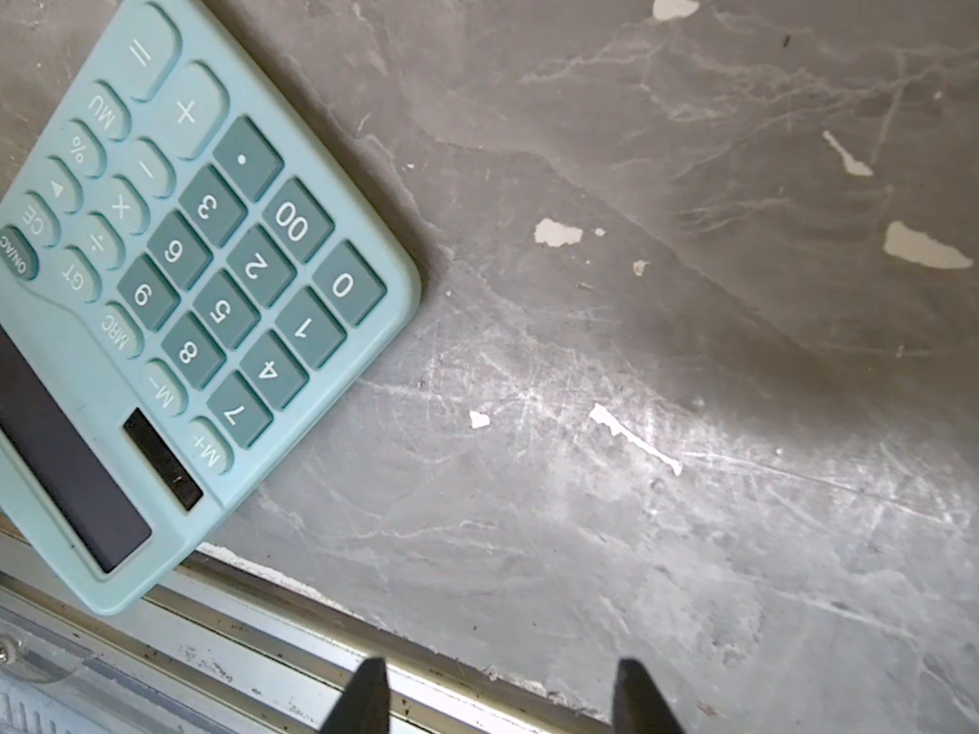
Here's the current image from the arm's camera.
**Tell me if the light-blue calculator is further right than the fingers. Reply YES or NO.**
NO

**Would the gripper still be short of the light-blue calculator after advancing 16 cm in the direction it points? Reply YES or NO.**
NO

